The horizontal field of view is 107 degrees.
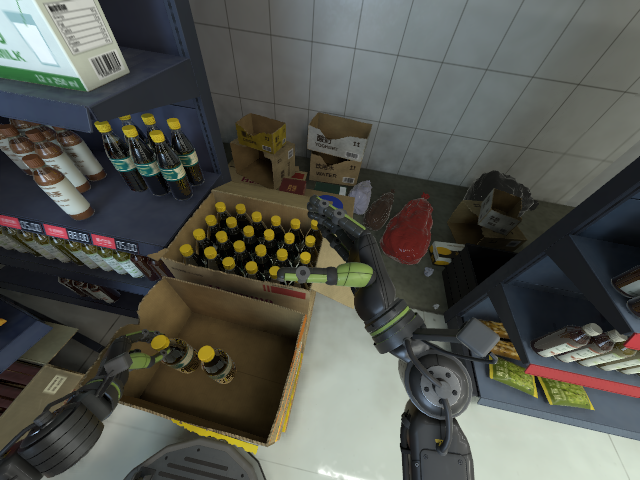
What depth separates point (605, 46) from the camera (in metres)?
1.414

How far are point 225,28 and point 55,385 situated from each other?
2.174 metres

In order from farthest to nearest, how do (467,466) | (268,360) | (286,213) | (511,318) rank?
(511,318) > (286,213) > (268,360) > (467,466)

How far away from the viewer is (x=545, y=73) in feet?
5.095

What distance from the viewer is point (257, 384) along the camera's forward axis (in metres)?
0.696

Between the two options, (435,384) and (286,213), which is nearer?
(435,384)

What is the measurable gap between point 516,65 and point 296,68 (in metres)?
1.490

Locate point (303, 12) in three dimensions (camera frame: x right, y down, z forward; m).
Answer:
(-0.108, -1.483, 1.542)

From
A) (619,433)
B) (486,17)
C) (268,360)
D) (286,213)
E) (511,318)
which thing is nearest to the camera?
(268,360)

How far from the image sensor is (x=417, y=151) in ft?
6.867

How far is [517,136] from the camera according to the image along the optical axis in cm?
186.1

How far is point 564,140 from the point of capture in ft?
5.981

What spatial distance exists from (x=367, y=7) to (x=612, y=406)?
2453 millimetres

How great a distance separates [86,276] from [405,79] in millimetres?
2198

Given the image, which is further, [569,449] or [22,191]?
[569,449]

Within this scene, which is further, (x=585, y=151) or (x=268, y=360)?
(x=585, y=151)

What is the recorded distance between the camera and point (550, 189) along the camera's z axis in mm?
2135

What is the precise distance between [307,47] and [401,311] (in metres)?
2.025

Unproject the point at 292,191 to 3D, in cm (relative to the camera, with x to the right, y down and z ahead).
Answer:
(-14.2, -25.1, 122.3)

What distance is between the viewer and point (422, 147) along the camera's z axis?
2.059 metres

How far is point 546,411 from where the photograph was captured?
1028 mm

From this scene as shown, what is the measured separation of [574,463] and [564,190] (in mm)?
2089

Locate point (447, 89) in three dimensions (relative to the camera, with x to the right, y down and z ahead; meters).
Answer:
(0.923, -1.090, 1.714)
